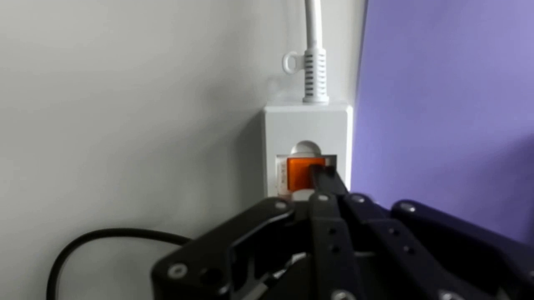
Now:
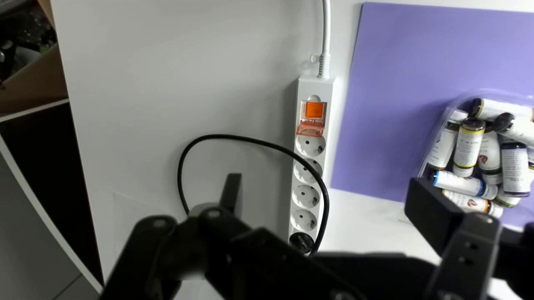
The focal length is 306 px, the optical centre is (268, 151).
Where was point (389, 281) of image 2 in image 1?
on the gripper
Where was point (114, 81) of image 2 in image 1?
out of view
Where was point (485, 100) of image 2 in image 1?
out of view
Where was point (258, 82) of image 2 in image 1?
[184, 125]
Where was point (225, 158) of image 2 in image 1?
[139, 274]
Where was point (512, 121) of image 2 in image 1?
out of view
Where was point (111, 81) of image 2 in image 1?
out of view
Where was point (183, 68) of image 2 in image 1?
[43, 112]
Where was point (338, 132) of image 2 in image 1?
hidden
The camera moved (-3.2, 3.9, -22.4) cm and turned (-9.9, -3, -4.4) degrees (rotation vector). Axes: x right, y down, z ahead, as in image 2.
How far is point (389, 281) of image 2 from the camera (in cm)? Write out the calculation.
In image 1: it moves with the camera, so can't triangulate
Depth by eye ~ 8.5 cm
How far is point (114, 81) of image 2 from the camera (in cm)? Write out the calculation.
In image 1: out of view, so can't triangulate
Depth by eye ~ 51.0 cm
